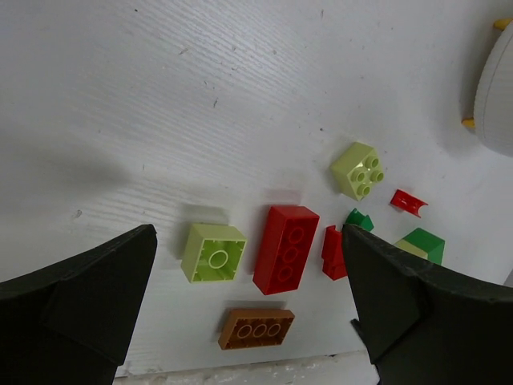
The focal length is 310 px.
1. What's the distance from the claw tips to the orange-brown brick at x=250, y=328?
I'd put it at 13.8 centimetres.
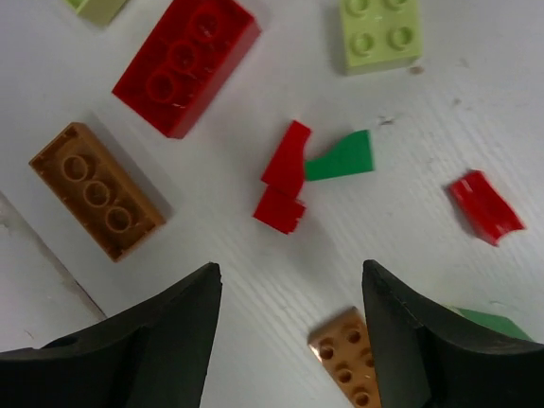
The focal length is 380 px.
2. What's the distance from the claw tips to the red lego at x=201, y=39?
I'd put it at 10.4 centimetres.
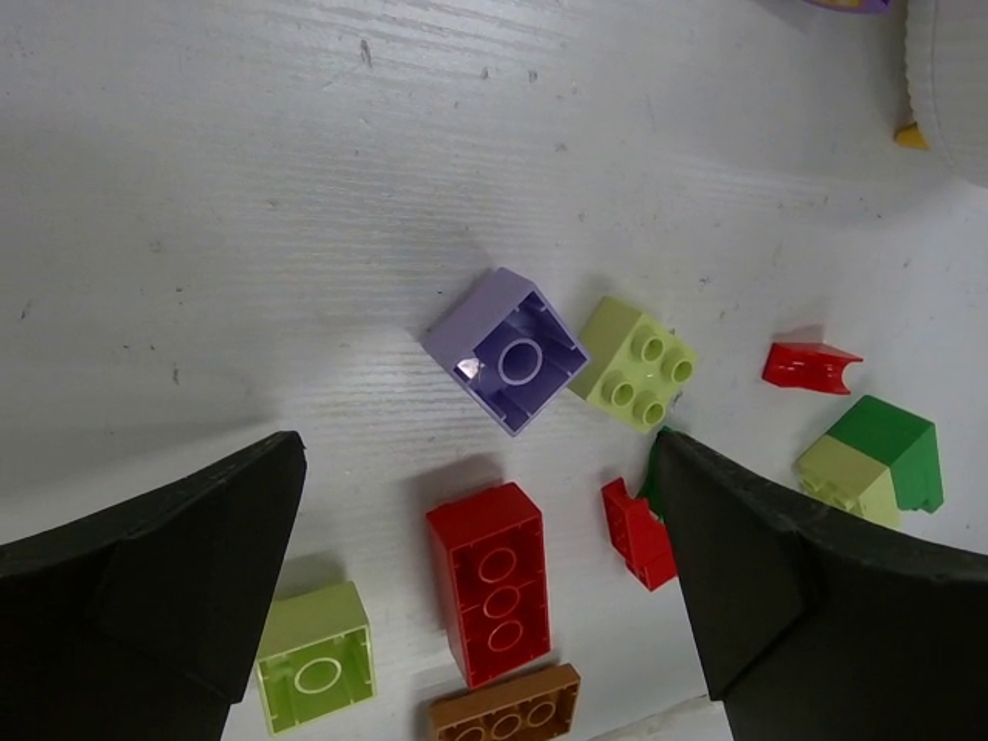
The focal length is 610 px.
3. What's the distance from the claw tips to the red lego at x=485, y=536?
I'd put it at 4.2 centimetres.
